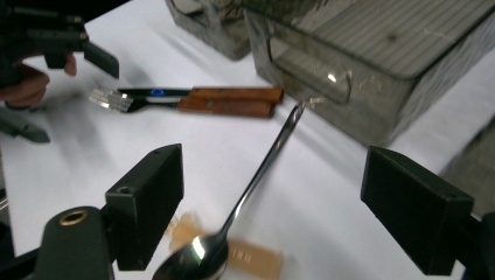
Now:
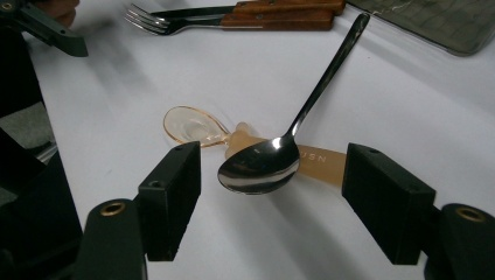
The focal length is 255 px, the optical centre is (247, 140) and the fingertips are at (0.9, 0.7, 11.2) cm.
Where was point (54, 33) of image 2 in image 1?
[17, 129]
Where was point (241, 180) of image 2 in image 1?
out of view
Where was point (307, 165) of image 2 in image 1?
[236, 263]
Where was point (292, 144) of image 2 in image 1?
[221, 245]
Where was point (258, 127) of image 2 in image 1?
[202, 215]
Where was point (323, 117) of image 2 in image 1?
[259, 207]
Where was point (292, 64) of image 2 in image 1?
[236, 151]
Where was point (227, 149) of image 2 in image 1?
[171, 240]
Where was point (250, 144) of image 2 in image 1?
[188, 239]
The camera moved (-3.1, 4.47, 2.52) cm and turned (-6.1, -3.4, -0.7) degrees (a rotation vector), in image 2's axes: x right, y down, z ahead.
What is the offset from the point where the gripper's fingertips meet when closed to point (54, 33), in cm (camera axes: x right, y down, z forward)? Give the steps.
Same point in image 1: (17, 129)
Lens distortion: small
With the camera's turn undone = (17, 129) rotated by (6.1, 3.4, 0.7) degrees = (41, 100)
Shift in y = 100 − 33 = 67 px
Pixels from centre = 100 − 140 = -40 px
Depth = (focal length × move down − pixels from centre × move ahead) / shift = (255 × 4.47 − (-40) × 2.52) / 67 = (1139.85 − (-100.8)) / 67 = 1240.65 / 67 = 18.5 cm
Right of the camera ≈ -14.2 cm
Down from the camera ≈ -7.9 cm
From the fingertips = (right, down, depth) − fingertips = (-14.2, -7.9, 18.5) − (0.9, 0.7, 11.2) = (-15.1, -8.6, 7.3) cm
Between the fingers? no
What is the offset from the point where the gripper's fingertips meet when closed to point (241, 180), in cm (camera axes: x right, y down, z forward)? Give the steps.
Same point in image 1: out of view, so can't triangulate
Depth by eye ≈ 12.1 cm
Right of the camera = (x − centre x) × depth / focal length = (241 − 247) × 12.1 / 255 = -0.3 cm
Down from the camera = (y − centre y) × depth / focal length = (180 − 140) × 12.1 / 255 = 1.9 cm
From the fingertips = (right, down, depth) − fingertips = (-0.3, 1.9, 12.1) − (0.9, 0.7, 11.2) = (-1.2, 1.2, 0.9) cm
Between the fingers? maybe
